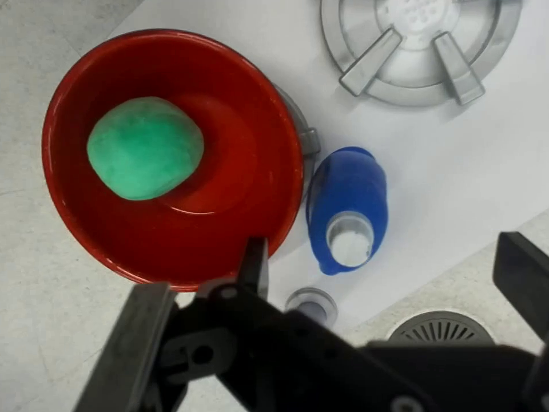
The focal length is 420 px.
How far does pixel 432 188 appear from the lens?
0.316 m

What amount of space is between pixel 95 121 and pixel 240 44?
0.375 ft

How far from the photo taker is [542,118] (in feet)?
0.949

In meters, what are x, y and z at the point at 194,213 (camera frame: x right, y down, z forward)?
(-0.061, 0.006, 0.330)

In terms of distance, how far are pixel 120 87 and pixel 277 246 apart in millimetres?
148

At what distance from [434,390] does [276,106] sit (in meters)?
0.189

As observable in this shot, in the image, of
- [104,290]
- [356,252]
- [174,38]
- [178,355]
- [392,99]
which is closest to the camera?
[178,355]

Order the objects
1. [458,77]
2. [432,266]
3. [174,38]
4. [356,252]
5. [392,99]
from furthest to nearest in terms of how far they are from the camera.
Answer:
1. [432,266]
2. [392,99]
3. [458,77]
4. [174,38]
5. [356,252]

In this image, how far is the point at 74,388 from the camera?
1037 mm

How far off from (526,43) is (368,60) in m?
0.111

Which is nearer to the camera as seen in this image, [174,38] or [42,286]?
[174,38]

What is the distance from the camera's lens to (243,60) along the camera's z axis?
23.5cm

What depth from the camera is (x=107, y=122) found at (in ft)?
0.876

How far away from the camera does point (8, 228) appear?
932mm

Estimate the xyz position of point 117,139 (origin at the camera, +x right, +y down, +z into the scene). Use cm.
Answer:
(-9.4, -4.0, 26.3)

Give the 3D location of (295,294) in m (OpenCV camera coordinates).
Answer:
(0.018, 0.076, 0.355)

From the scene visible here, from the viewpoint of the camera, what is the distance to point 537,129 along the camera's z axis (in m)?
0.292

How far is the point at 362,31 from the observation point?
29.0 centimetres

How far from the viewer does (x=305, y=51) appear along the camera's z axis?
0.303 m

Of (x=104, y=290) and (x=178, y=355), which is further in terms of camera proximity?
(x=104, y=290)

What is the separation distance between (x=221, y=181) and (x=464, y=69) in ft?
0.613

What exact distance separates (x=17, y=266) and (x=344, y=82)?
3.034 ft

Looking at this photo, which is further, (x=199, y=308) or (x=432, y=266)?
(x=432, y=266)
